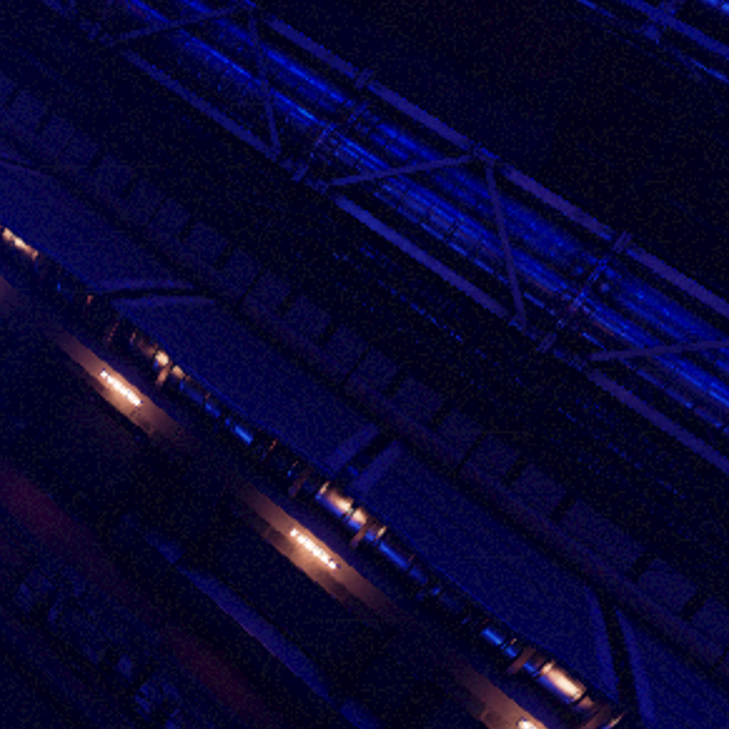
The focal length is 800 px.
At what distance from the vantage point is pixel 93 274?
11.8 m

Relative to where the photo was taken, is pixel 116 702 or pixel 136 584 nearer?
pixel 116 702

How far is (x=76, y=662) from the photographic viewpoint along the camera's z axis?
43.7ft

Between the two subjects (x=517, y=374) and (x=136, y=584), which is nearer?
(x=517, y=374)

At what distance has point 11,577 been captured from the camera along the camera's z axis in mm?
13919

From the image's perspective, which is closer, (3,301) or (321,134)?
(321,134)

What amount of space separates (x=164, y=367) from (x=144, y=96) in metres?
5.61

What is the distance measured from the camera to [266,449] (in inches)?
627

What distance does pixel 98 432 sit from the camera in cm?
1710

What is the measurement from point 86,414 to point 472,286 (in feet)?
29.5

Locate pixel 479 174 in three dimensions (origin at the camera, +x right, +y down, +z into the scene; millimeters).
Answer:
(2143, -3704, 15339)

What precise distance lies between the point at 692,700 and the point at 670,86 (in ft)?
94.8

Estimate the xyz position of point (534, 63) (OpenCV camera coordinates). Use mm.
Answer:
(5370, -9735, 25530)

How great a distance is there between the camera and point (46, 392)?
17.2m

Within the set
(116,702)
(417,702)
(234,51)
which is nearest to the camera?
(116,702)

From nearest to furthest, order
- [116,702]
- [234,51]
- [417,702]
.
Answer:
[116,702], [234,51], [417,702]

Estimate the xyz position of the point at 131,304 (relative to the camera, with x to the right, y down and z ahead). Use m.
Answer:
(-3.52, -0.93, 11.68)

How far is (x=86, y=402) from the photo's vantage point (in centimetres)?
1711

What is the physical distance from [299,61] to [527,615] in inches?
411

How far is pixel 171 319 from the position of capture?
12182 millimetres

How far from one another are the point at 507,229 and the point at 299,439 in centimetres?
555

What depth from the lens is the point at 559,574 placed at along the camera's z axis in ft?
44.5

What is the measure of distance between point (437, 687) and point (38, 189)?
11695 mm
